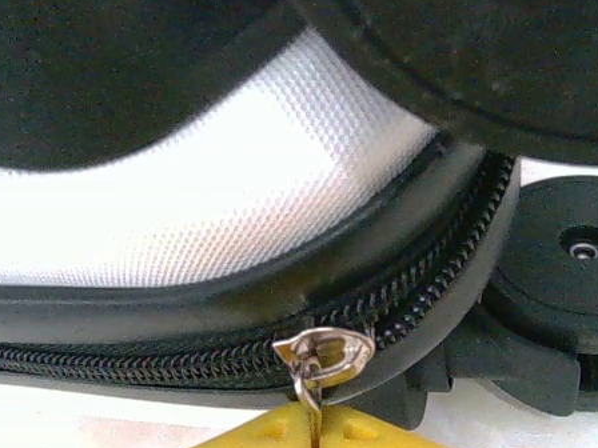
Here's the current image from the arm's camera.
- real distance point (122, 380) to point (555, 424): 12.8 cm
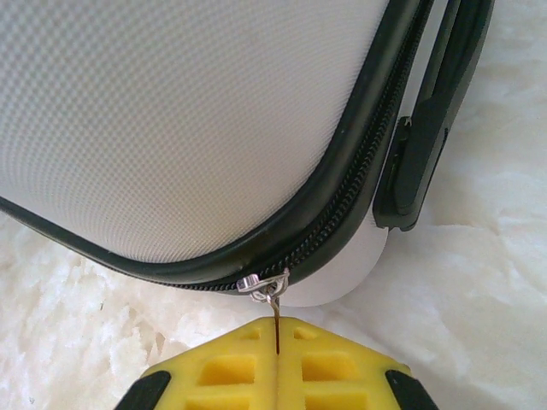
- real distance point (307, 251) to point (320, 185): 1.8 cm
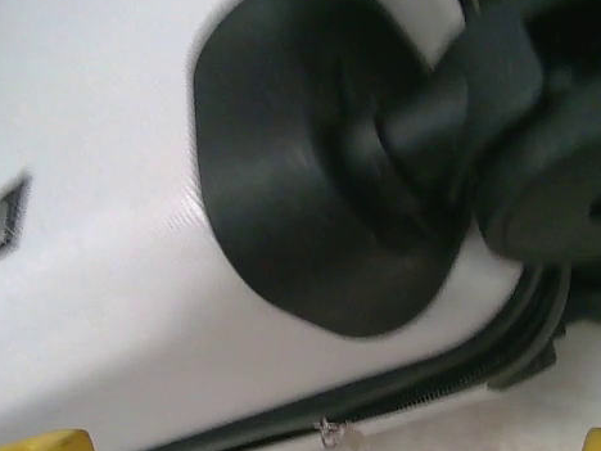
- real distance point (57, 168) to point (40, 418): 8.3 cm
